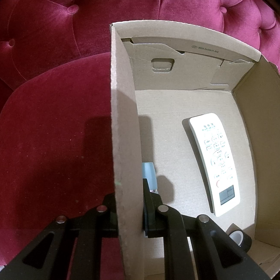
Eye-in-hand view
the camera and the spot at pixel (x=106, y=134) more than 9.6 cm apart? yep
the camera and the box at (x=124, y=151) more than 3 cm apart? yep
the camera and the spot at pixel (x=170, y=139) more than 11 cm apart? yep
